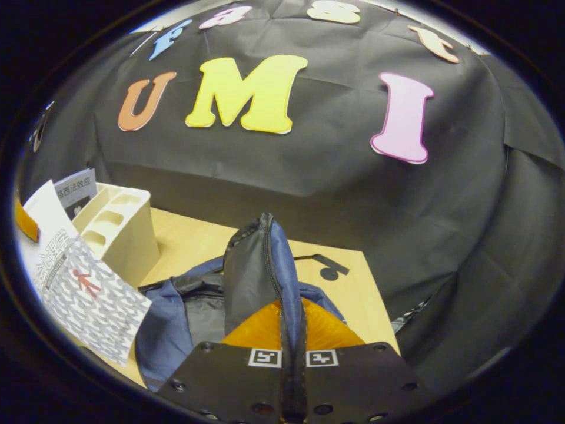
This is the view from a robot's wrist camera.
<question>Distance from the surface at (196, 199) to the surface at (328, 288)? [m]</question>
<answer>0.51 m</answer>
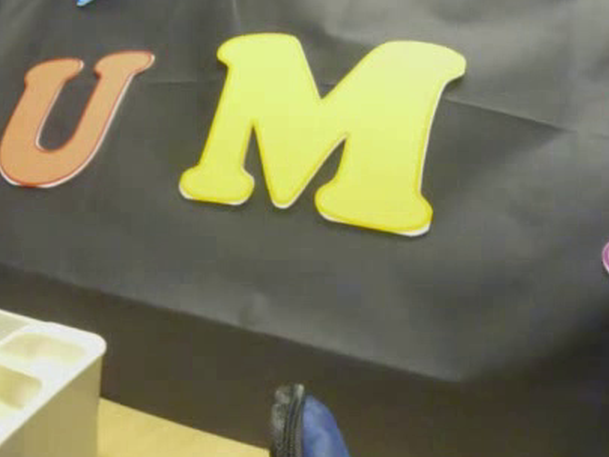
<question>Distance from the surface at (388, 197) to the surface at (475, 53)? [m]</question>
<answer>0.27 m</answer>
